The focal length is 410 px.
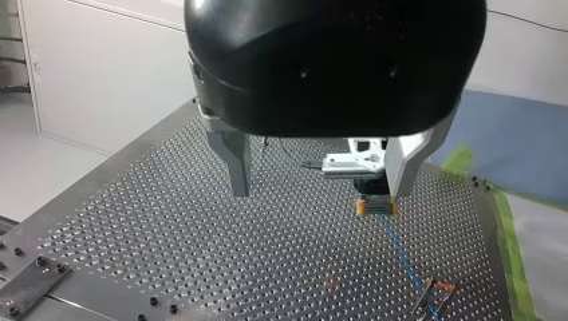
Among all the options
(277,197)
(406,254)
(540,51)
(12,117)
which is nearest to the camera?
(406,254)

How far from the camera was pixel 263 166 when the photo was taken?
907 mm

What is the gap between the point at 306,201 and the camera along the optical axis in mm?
829

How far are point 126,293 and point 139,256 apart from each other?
0.073 metres

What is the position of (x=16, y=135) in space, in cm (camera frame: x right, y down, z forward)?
(-133.8, -18.4, 200.8)

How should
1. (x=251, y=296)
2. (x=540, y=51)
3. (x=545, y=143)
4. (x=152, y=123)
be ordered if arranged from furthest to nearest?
(x=152, y=123) > (x=540, y=51) > (x=545, y=143) > (x=251, y=296)

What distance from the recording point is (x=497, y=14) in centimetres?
134.6

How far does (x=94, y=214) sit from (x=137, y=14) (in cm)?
116.0

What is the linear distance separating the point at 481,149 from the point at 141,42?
4.310 feet

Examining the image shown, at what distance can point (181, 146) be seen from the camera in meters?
0.909

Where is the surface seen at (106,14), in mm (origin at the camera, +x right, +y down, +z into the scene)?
(-716, -627, 1607)

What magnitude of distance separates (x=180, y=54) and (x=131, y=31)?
213mm

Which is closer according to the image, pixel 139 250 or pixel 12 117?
pixel 139 250

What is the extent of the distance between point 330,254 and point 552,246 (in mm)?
524

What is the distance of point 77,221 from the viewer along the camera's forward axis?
65.7cm

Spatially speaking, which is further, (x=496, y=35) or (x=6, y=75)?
(x=6, y=75)

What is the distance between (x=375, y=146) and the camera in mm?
534

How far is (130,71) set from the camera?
1.713 m

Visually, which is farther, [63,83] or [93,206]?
[63,83]

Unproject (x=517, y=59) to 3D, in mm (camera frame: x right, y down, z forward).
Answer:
(785, -390, 1400)

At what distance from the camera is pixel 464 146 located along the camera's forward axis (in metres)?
1.049

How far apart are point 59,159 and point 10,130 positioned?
36.8 cm

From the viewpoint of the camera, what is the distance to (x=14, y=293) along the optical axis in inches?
20.56
